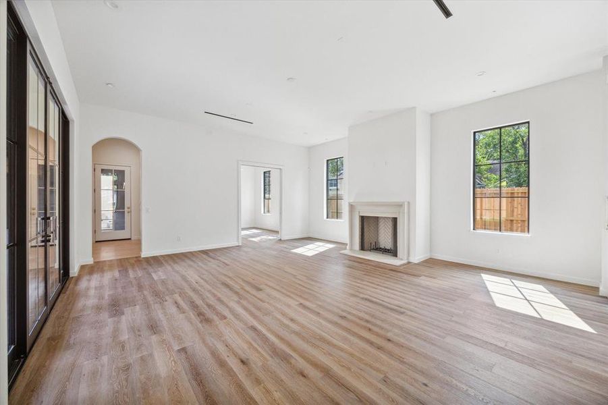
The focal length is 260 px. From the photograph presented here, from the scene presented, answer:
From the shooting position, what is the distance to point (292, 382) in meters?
1.76

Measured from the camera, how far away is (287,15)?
261 cm

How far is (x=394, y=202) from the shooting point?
5.40 metres

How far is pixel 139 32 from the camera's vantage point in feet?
9.39

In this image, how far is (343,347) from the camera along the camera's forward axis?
7.13 ft

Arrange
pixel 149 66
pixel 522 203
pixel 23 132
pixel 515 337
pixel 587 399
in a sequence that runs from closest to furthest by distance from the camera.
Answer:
pixel 587 399, pixel 23 132, pixel 515 337, pixel 149 66, pixel 522 203

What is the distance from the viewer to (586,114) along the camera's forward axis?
3.78 m

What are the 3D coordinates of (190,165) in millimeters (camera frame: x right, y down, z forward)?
(-2765, -897, 6254)

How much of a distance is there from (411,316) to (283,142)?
21.2 ft

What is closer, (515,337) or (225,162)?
(515,337)

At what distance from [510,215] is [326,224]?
4.65m

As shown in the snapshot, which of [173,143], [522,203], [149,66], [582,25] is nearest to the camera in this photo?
[582,25]

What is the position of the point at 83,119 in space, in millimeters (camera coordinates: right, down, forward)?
(-4270, -1613, 4961)

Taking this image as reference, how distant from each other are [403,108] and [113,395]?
575 cm

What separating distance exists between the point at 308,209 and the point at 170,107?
5.09 metres

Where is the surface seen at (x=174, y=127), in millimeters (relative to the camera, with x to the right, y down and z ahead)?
(-3048, -1754, 6031)

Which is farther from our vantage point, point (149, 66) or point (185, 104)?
point (185, 104)

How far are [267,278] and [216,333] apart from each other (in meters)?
1.73

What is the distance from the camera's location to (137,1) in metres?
2.41

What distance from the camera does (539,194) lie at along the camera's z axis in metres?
4.18

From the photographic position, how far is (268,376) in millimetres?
1815

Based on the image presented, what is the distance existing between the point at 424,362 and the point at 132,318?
2828mm

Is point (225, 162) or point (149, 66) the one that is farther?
point (225, 162)
